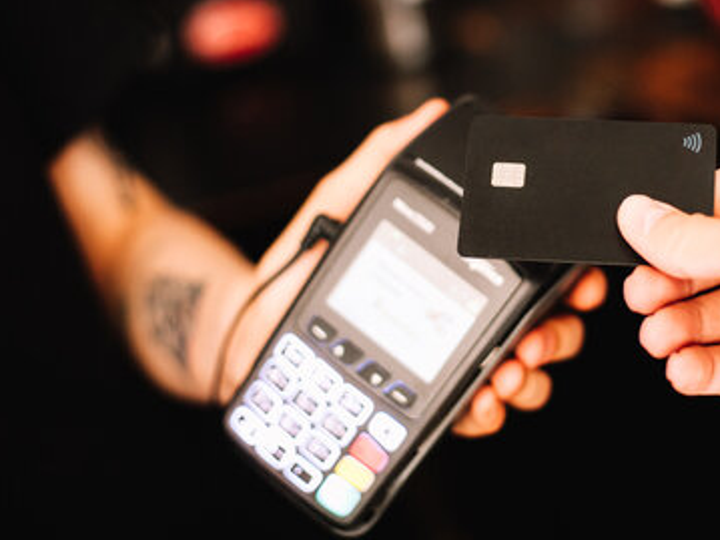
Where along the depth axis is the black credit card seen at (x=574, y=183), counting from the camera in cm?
approx. 38.0 centimeters

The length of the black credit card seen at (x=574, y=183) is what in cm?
approx. 8.4 centimeters

